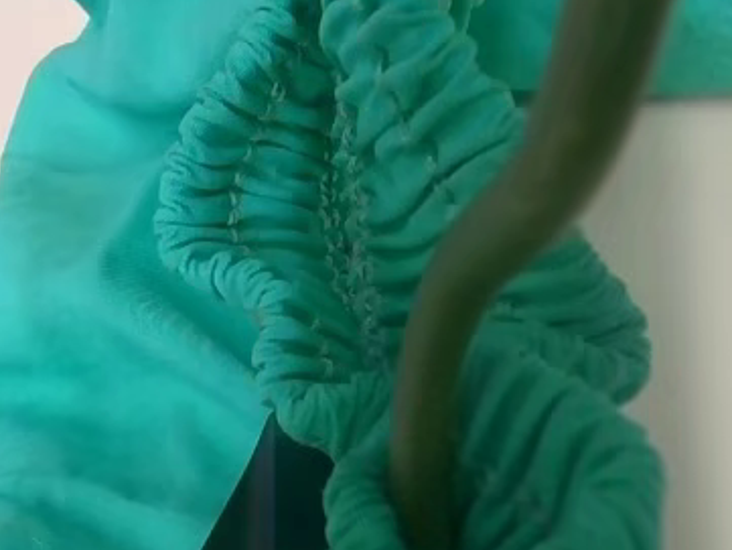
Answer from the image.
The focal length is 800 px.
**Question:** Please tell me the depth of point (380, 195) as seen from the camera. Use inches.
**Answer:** About 3.2 in

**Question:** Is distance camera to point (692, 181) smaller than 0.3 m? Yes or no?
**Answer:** Yes

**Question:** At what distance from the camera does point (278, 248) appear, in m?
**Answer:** About 0.089 m

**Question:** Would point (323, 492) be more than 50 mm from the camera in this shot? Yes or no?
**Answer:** Yes

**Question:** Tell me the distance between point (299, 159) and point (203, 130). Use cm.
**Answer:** About 1.1 cm

